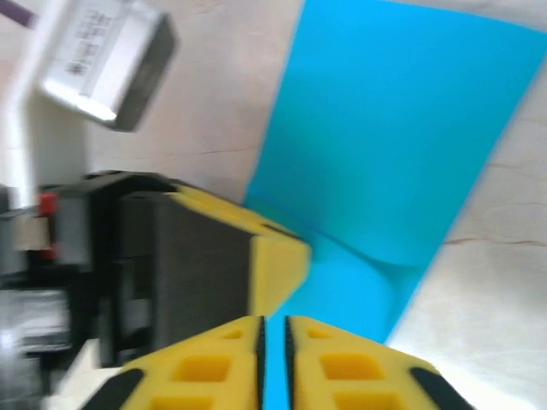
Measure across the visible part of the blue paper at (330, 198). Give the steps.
Actual size ≈ 9.2 cm
Opposite edges: (254, 175), (444, 233)
Apparent size = sqrt((444 - 254)^2 + (233 - 175)^2) = 199 px
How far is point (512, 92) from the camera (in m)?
0.116
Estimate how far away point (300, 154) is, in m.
0.161
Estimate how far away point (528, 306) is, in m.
0.116
